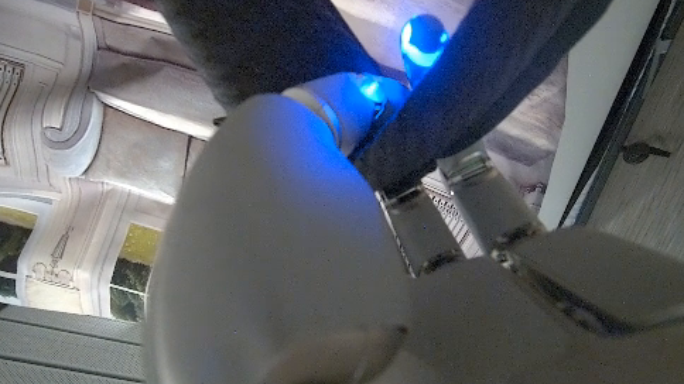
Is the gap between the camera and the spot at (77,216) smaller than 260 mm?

no

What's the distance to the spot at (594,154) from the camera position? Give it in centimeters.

~168.5 cm

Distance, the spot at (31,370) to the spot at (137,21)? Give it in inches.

~57.7 in

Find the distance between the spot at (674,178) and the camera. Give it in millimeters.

~1367 mm

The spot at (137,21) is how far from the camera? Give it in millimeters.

~526 mm

